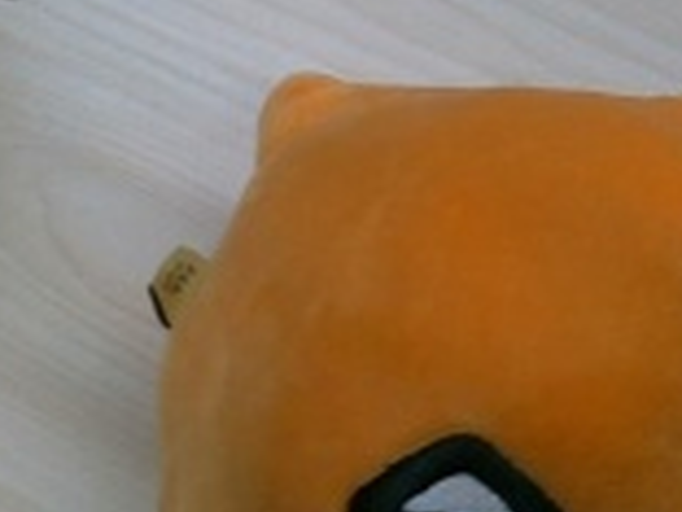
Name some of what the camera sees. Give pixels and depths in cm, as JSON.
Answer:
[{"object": "plush", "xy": [500, 417], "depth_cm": 12.3}]

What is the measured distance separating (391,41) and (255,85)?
4.1 cm

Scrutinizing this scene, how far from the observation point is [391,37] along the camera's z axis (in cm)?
26.5

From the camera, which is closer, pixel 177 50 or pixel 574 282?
pixel 574 282

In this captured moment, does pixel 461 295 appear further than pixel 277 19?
No

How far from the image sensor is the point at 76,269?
23.4 centimetres

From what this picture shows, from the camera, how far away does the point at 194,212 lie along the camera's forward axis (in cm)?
24.3

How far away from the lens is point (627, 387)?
0.123 m

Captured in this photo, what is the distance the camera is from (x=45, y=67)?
0.815ft

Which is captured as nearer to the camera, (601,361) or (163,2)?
(601,361)

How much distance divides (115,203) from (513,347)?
0.143m

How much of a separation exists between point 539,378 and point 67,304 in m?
0.142

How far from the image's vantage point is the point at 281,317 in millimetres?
140

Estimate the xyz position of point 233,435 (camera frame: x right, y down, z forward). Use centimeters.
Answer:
(-1.5, 2.5, 13.6)

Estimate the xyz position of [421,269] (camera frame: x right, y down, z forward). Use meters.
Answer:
(0.011, 0.002, 0.132)

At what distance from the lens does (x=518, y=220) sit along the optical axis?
5.26 inches

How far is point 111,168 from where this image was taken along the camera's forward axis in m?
0.243
